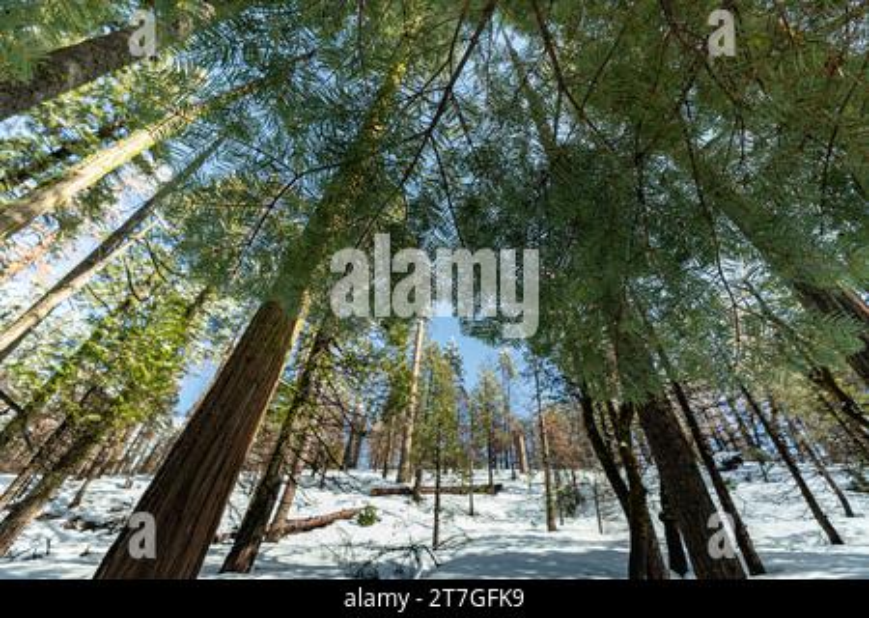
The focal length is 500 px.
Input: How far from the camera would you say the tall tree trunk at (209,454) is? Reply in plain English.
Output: I'd say 12 ft.
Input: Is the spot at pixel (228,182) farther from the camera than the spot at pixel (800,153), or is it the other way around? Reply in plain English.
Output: Probably the spot at pixel (228,182).
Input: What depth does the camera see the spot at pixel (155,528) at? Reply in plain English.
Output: Looks like 11 ft.
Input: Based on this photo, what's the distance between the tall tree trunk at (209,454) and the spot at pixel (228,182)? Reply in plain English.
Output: Approximately 7 ft.
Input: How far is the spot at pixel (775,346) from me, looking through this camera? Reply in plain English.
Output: I'd say 11 ft.
